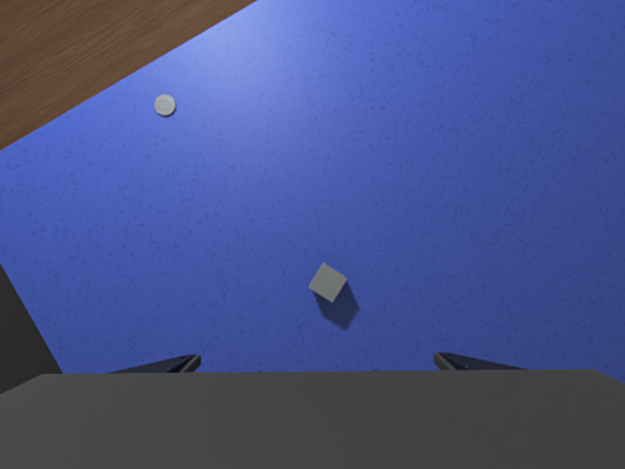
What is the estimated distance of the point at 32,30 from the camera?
1285mm

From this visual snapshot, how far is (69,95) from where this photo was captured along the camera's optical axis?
1.278m

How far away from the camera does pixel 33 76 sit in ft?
4.208

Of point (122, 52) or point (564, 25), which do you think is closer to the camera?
point (564, 25)

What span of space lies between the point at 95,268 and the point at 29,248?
0.081 meters

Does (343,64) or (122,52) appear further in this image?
(122,52)

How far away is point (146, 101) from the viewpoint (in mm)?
338

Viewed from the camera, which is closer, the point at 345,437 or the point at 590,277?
the point at 345,437

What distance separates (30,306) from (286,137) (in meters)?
0.357

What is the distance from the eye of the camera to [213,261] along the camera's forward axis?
1.095 ft

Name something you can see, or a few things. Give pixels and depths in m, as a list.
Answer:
- coin (165, 105): 0.335 m
- block (327, 282): 0.302 m

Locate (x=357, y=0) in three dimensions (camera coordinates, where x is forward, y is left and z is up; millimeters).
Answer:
(335, -52, 267)

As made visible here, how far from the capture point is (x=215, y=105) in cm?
33.6

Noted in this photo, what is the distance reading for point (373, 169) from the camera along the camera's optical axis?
332 millimetres

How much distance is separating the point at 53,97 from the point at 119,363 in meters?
1.506

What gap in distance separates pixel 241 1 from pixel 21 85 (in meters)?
1.024

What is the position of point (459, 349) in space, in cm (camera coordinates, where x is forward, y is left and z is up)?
(32.7, -16.9, -13.1)

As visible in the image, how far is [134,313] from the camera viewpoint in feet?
1.098
